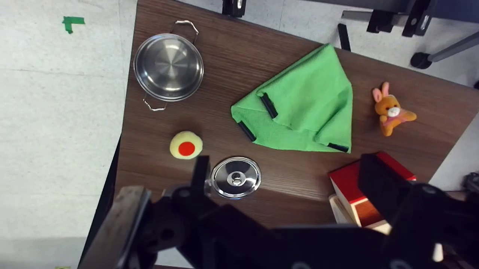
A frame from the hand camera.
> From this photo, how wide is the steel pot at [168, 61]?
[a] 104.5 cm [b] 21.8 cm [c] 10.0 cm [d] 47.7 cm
[c]
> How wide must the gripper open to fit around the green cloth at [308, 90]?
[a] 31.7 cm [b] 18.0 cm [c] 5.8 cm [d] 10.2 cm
[b]
